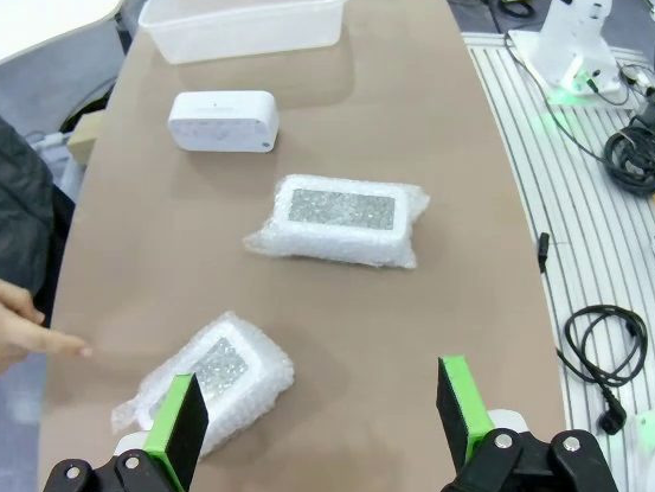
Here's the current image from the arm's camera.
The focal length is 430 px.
the spot at column 74, row 427 distance to camera: 40.2 cm.
the spot at column 141, row 159 distance to camera: 56.4 cm.
the spot at column 567, row 171 distance to camera: 68.1 cm.
the spot at column 342, row 85 distance to camera: 60.2 cm.
the spot at column 550, row 14 distance to camera: 67.9 cm.
the spot at column 653, row 248 distance to camera: 59.5 cm.
camera-to-spot at column 94, row 228 distance: 51.8 cm.
point-to-point distance the spot at column 74, row 427–the spot at column 94, row 228: 26.0 cm.
